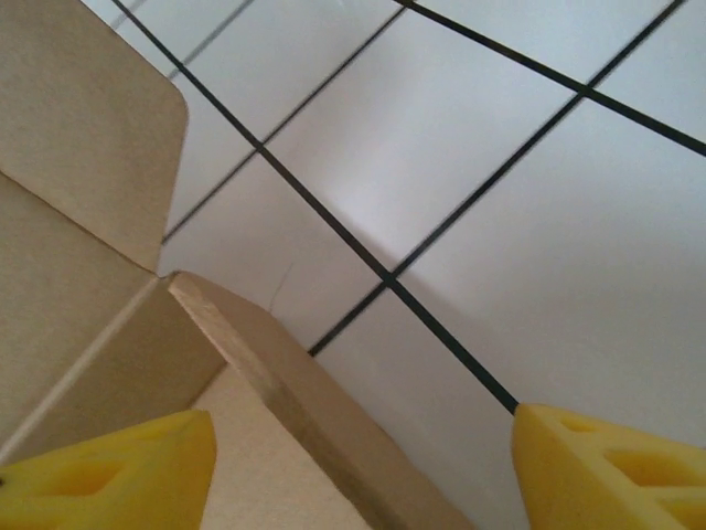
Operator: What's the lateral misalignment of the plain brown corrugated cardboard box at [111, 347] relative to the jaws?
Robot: 0.08 metres left.
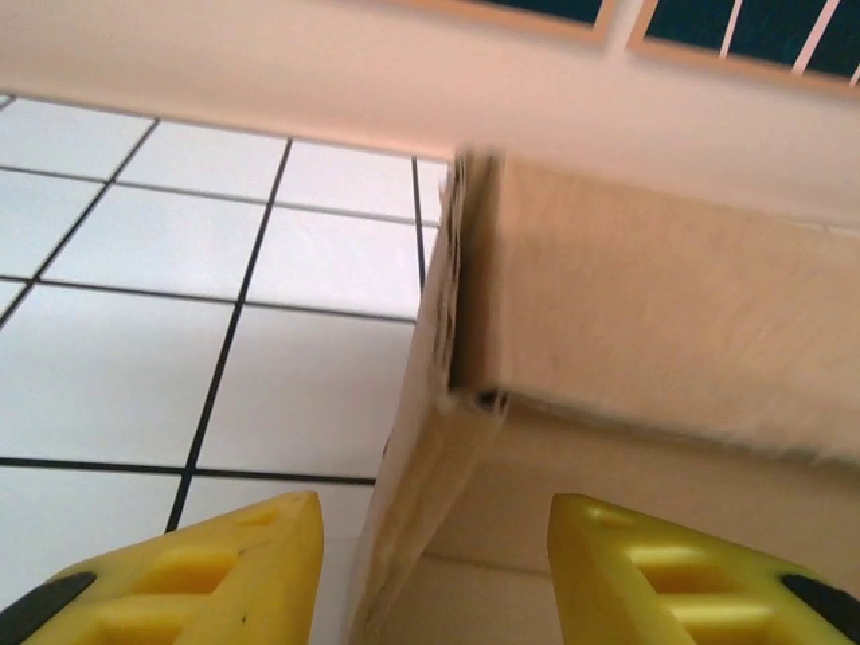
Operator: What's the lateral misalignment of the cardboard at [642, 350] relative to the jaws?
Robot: 0.03 metres right.
